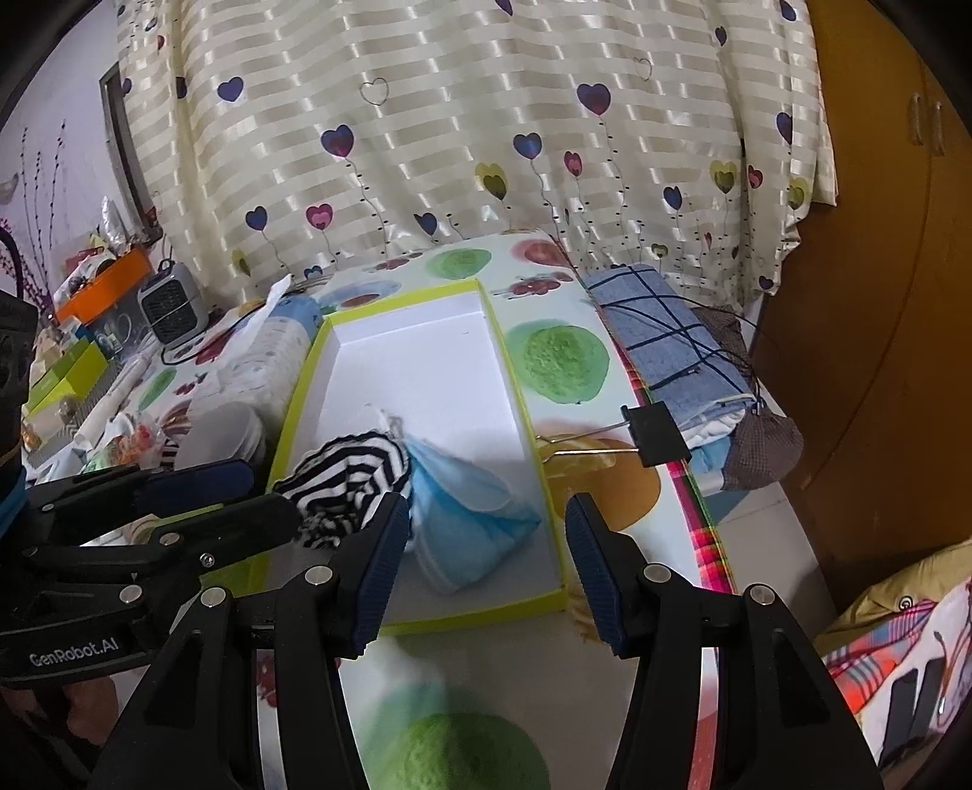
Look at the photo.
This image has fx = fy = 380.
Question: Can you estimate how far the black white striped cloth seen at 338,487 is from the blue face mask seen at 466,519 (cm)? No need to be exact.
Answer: 7 cm

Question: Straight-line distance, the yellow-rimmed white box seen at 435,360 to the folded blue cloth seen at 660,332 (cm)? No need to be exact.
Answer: 43 cm

